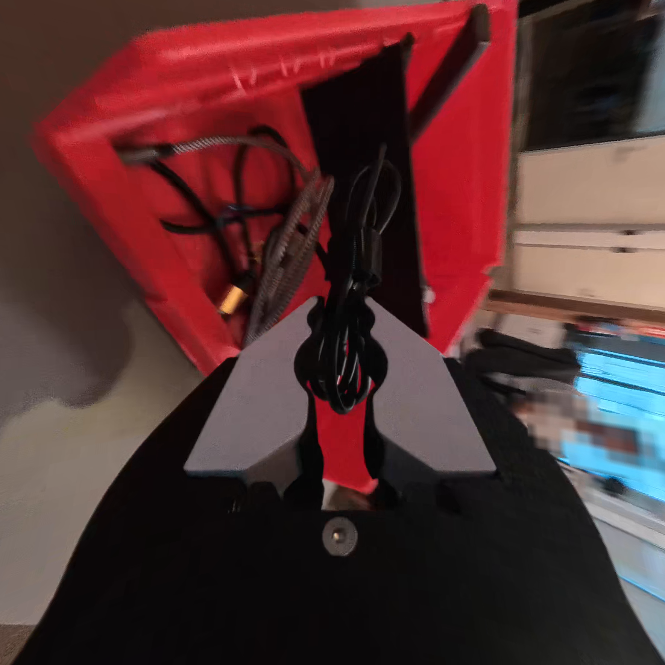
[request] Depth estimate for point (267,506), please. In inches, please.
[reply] about 2.3in
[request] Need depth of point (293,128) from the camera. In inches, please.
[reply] about 8.1in
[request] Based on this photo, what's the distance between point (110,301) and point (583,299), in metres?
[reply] about 5.521m
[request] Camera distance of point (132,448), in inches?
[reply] about 7.1in
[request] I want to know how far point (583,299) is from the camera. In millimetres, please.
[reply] about 4206mm
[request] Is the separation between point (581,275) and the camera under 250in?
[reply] yes
